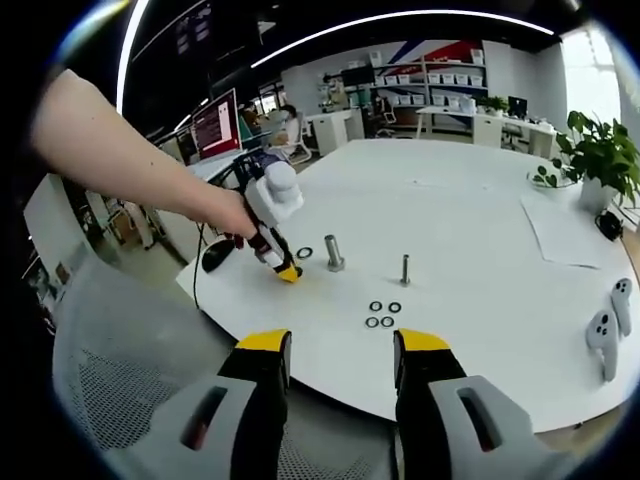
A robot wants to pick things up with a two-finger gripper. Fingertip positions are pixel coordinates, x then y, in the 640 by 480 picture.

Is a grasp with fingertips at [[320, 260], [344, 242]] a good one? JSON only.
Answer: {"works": true}

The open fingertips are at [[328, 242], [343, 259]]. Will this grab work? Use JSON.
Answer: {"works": true}

